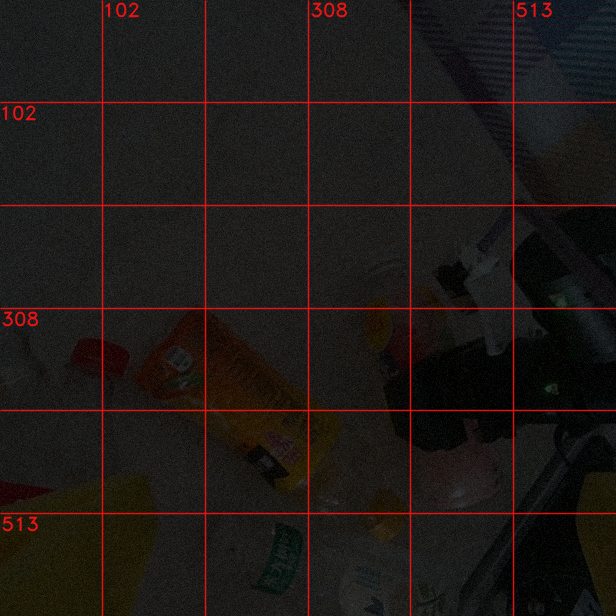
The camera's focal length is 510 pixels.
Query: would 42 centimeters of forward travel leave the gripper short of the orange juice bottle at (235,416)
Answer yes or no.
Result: No
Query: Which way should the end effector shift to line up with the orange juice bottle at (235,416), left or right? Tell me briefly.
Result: To grasp the orange juice bottle at (235,416), the jaws have to slide left.
